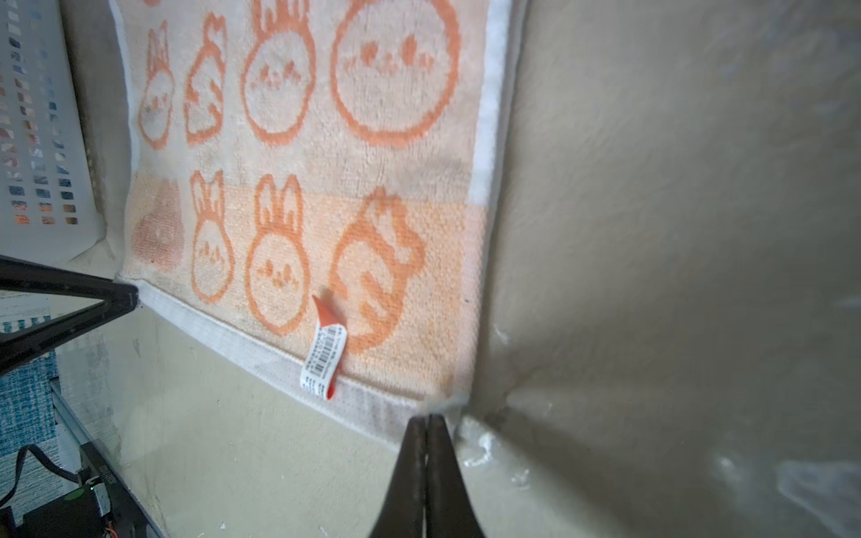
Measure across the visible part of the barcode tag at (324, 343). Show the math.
True size: about 3.5 cm
Edge pixels: (316, 395), (330, 313)
Apparent size = sqrt((330 - 316)^2 + (395 - 313)^2) = 83 px
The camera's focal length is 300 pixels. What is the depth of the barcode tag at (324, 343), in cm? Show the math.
Distance = focal length * true size / apparent size = 300 * 3.5 / 83 = 12.7 cm
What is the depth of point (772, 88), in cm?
6.1
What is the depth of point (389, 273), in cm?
11.0
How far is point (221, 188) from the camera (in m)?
0.16
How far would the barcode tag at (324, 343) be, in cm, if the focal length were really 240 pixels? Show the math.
Distance = focal length * true size / apparent size = 240 * 3.5 / 83 = 10.1 cm
